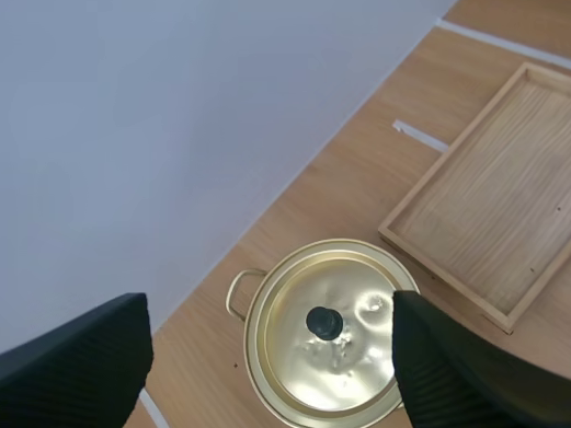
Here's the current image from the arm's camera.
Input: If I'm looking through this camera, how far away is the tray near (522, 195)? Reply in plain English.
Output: Its depth is about 41.5 centimetres.
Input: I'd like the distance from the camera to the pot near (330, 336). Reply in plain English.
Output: 36.5 centimetres or so.
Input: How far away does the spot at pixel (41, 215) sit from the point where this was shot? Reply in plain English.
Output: Close to 37.1 centimetres.
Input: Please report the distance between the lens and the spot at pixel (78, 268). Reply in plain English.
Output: It's roughly 42.3 centimetres from the lens.
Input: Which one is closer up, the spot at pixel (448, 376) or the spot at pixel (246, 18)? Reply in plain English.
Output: the spot at pixel (448, 376)
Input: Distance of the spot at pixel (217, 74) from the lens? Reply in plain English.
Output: I'd say 40.4 centimetres.
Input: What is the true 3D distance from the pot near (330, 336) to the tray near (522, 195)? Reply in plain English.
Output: Close to 24.2 centimetres.
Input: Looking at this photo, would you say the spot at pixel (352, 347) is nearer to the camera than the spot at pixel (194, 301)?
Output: Yes.
